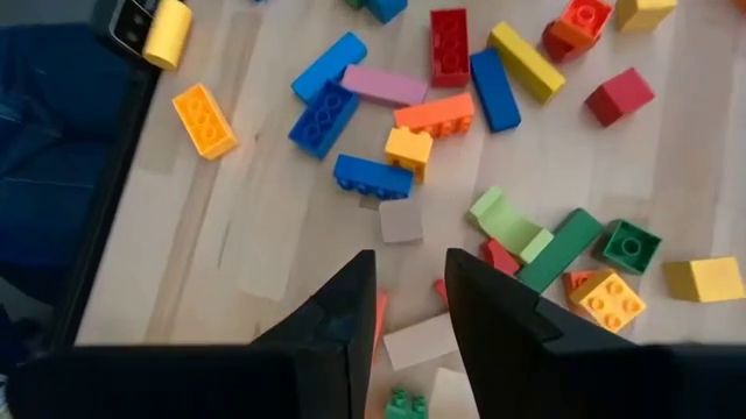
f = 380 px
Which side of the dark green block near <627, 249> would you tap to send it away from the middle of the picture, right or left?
left

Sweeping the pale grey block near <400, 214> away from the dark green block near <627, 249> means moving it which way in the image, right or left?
left

